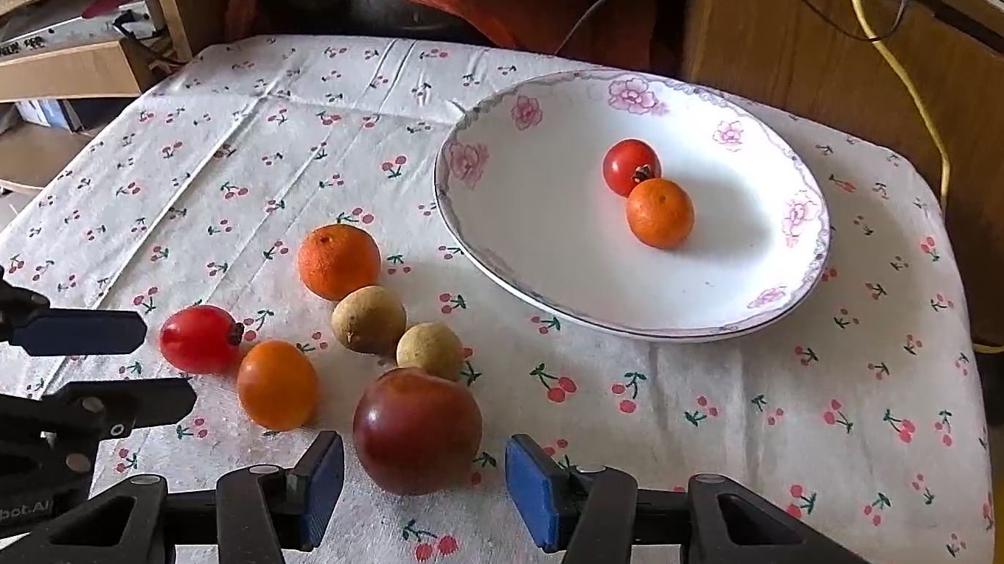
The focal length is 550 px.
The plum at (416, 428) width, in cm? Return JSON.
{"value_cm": 4.0}
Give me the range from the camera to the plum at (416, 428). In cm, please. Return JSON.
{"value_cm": 16.0}
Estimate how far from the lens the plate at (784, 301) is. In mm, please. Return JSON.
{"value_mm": 173}
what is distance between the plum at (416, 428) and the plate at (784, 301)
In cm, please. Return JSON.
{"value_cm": 14.2}
